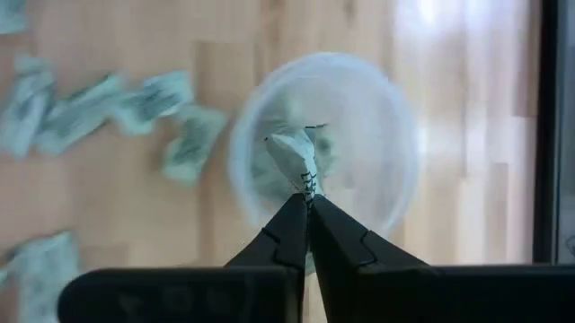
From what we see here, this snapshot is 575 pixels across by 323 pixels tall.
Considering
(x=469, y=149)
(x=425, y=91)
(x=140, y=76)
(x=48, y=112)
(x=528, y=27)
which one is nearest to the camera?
(x=48, y=112)

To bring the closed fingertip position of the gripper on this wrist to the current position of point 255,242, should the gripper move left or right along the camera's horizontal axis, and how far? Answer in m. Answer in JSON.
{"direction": "left", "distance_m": 0.018}

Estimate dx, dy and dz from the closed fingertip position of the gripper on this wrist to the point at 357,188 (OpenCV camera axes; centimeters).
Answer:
(5.0, 0.6, 14.1)

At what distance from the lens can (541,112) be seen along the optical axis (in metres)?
0.354

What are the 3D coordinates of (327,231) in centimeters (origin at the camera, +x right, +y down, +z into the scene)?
(1.1, 1.9, 7.8)

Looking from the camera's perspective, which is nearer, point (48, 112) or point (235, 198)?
point (48, 112)

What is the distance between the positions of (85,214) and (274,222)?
0.154 meters

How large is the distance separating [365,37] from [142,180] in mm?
211

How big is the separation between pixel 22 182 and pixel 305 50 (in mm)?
203

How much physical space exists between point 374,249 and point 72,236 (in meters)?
0.186

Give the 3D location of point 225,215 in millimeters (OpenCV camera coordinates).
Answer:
(-44, 40, 211)

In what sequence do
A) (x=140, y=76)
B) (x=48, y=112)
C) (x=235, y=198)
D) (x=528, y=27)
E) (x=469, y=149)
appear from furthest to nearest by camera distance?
1. (x=528, y=27)
2. (x=469, y=149)
3. (x=235, y=198)
4. (x=140, y=76)
5. (x=48, y=112)

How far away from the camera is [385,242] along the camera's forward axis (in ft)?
0.228

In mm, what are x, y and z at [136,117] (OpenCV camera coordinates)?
(-88, -25, 170)

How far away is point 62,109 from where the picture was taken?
6.56 inches

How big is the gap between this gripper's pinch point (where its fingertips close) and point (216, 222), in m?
0.119

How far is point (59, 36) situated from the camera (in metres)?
0.169

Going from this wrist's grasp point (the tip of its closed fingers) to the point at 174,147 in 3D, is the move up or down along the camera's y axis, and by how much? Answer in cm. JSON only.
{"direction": "up", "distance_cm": 2.6}

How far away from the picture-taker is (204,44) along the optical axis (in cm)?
20.1

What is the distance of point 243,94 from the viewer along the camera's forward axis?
0.213 m

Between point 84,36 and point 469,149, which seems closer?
point 84,36

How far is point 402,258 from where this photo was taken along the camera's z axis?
61 mm

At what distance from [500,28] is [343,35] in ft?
0.697

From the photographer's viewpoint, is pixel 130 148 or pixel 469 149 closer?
pixel 130 148

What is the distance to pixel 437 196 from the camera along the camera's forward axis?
29.4 centimetres

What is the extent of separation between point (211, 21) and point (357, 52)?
122mm

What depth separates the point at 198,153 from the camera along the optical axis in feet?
0.643
